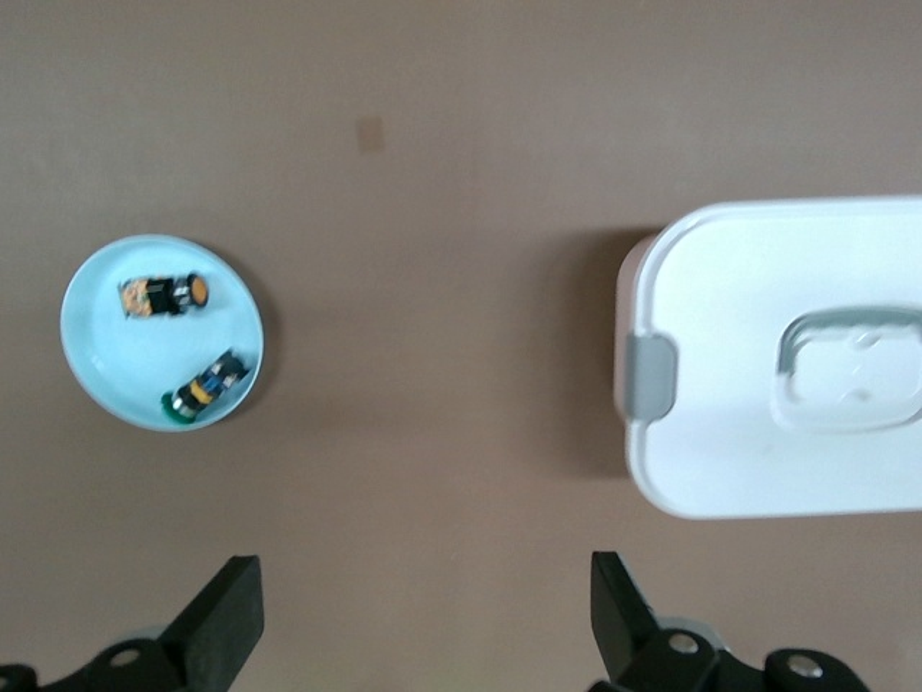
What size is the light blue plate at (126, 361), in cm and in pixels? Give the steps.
Real span ≈ 19.3 cm
Edge pixels: (61, 333), (262, 333)
Span in pixels = 262 - 61 = 201 px
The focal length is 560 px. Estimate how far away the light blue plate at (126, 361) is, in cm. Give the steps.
Depth = focal length * real span / span in pixels = 560 * 19.3 / 201 = 53.8 cm
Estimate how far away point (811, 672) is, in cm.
9.2
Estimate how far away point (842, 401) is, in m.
0.41
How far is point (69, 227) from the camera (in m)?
0.52
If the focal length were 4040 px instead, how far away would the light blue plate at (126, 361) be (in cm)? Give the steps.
Depth = focal length * real span / span in pixels = 4040 * 19.3 / 201 = 387.9 cm
